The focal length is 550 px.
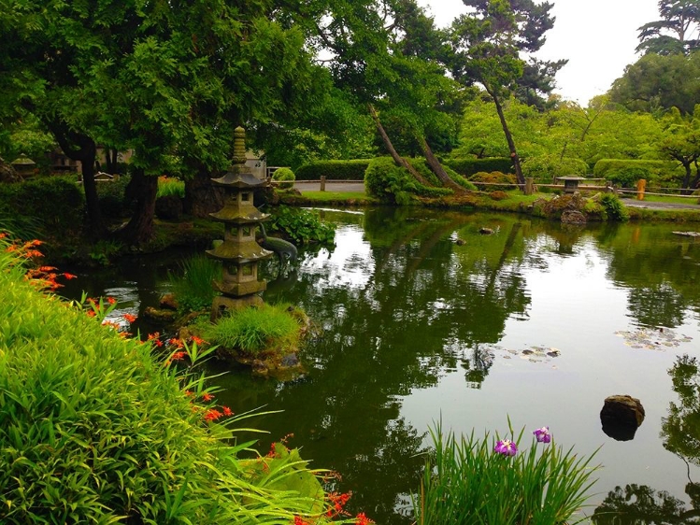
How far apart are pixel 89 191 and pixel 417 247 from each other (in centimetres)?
939

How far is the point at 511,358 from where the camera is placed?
326 inches

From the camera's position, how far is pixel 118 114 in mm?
9645

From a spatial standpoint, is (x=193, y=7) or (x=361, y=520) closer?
(x=361, y=520)

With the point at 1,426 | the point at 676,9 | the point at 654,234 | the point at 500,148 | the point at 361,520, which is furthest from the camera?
the point at 676,9

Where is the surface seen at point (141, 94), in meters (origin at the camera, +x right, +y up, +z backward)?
(-3.60, 2.90, -9.42)

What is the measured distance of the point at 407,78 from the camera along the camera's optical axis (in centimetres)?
1606

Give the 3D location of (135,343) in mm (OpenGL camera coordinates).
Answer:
(-1295, -489, -3298)

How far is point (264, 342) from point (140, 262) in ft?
22.0

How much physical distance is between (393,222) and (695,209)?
14.1 m

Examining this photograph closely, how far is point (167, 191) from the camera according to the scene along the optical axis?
17.9 metres

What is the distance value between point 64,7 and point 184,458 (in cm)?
1005

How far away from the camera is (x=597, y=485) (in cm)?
522

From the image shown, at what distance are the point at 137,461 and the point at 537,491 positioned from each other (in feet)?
7.68

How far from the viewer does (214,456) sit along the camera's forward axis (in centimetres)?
283

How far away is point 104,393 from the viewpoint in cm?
252

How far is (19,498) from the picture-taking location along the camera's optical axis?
215cm

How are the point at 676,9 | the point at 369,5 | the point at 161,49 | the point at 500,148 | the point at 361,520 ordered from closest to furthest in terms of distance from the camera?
1. the point at 361,520
2. the point at 161,49
3. the point at 369,5
4. the point at 500,148
5. the point at 676,9

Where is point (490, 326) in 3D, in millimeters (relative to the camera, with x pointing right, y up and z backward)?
(2513, -1147, -9776)

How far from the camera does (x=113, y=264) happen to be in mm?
12589

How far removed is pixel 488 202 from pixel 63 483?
89.2 ft

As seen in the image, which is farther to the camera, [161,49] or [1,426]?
[161,49]

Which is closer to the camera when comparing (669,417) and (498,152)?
(669,417)
